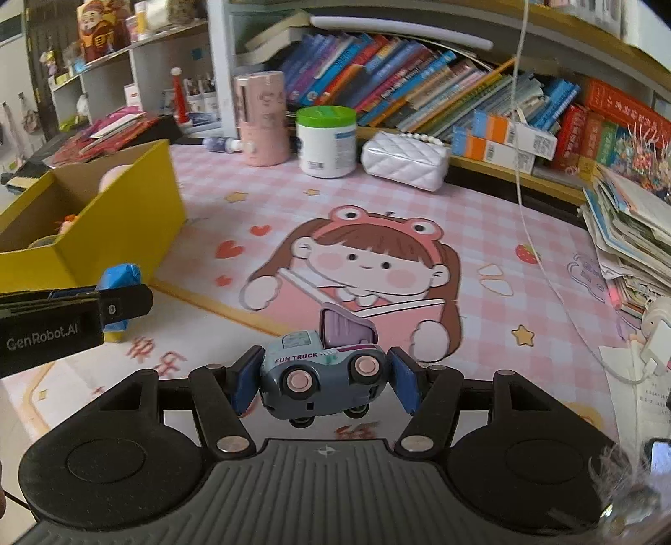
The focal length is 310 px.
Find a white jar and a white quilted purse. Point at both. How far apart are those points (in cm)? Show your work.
White jar: pixel (325, 129), depth ≈ 41.4 cm
White quilted purse: pixel (399, 157), depth ≈ 41.6 cm
Difference in the image plane ≈ 11.3 cm
Depth difference = 41.6 − 41.4 = 0.2 cm
Distance = √(difference in the image plane² + depth difference²) = √(11.3² + 0.2²) = 11.3 cm
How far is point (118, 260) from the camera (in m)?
0.25
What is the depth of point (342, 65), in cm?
49.1
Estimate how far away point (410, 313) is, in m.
0.27
